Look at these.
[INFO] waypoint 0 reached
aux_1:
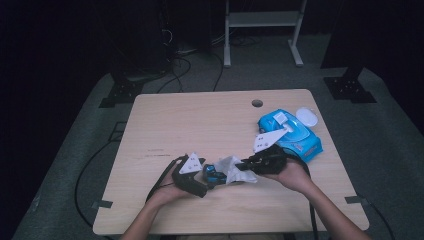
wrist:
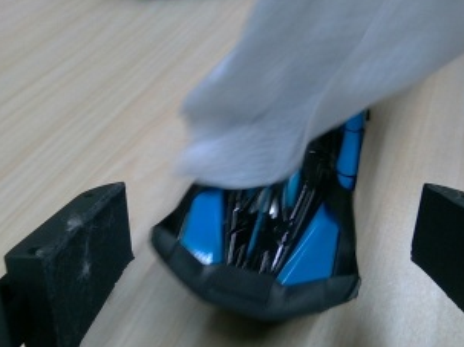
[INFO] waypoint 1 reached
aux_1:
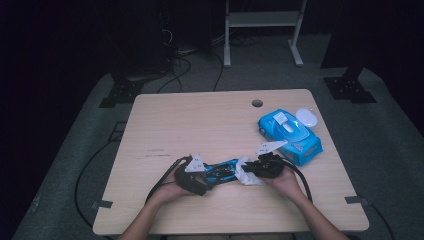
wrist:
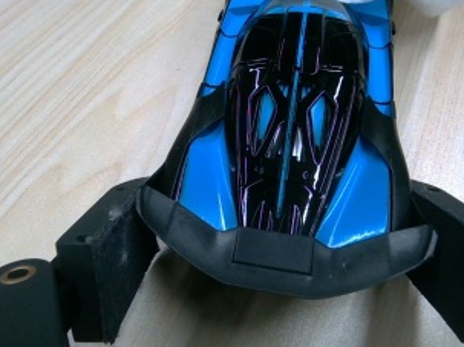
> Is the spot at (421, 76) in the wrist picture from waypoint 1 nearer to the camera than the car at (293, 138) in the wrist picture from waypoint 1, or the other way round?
the car at (293, 138) in the wrist picture from waypoint 1
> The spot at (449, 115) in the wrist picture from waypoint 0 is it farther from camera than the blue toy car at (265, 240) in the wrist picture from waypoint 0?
yep
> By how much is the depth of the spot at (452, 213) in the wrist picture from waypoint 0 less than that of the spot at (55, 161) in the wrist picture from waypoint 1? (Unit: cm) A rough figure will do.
5 centimeters
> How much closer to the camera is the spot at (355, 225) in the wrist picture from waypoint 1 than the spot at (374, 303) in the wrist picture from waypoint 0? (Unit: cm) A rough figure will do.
5 centimeters
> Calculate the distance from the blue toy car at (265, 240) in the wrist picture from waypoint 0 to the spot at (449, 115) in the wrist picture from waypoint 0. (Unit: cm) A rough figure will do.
14 centimeters
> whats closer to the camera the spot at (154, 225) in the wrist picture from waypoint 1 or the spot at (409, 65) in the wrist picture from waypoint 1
the spot at (154, 225) in the wrist picture from waypoint 1
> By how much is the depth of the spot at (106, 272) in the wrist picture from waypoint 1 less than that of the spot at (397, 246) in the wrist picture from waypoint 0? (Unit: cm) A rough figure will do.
7 centimeters
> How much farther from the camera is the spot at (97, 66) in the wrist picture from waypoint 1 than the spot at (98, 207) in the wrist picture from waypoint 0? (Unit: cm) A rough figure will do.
8 centimeters
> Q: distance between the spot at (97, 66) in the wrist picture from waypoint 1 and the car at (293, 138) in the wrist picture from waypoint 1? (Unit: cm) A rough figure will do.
12 centimeters
